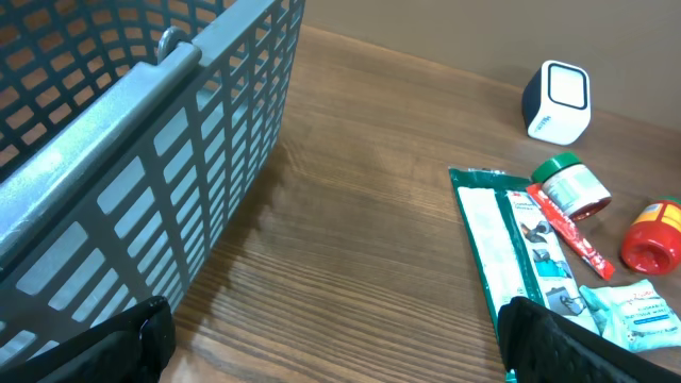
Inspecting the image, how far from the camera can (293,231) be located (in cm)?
41.3

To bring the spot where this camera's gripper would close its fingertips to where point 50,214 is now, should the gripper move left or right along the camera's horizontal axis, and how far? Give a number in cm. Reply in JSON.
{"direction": "left", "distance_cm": 8.3}

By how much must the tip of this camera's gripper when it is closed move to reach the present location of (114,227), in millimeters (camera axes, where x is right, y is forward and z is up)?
(-103, 61, 18)

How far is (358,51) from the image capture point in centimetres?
66.9

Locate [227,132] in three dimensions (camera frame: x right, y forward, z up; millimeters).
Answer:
(-81, 243, 42)

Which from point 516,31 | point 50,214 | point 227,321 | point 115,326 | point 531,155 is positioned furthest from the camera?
point 516,31

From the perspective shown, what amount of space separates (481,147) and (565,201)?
5.98 inches

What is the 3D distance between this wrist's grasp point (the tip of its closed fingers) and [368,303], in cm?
29.7

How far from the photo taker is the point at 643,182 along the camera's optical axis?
1.937ft

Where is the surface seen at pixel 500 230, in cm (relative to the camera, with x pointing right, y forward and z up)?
(20.9, 45.3, -5.0)

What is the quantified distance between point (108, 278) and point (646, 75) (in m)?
0.86

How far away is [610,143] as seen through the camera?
642mm

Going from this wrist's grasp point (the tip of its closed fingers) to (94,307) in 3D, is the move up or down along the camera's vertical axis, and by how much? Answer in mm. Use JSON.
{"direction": "down", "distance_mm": 24}

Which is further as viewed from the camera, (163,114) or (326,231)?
(326,231)

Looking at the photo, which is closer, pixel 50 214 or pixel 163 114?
pixel 50 214

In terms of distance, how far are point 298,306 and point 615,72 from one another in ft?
2.35

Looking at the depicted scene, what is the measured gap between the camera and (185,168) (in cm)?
20.1

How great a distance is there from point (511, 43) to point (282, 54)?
21.28 inches

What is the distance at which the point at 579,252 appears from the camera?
464 mm

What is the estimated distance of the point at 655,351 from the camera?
403mm

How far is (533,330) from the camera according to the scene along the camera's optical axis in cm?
8.3

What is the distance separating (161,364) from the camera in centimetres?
9.1

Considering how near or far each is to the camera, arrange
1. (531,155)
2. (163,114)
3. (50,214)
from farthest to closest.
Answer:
1. (531,155)
2. (163,114)
3. (50,214)

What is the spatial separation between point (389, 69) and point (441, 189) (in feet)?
0.92

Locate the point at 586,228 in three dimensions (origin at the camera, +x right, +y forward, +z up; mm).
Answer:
(359, 501, -52)

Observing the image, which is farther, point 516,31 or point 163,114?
point 516,31

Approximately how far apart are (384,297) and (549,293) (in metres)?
0.20
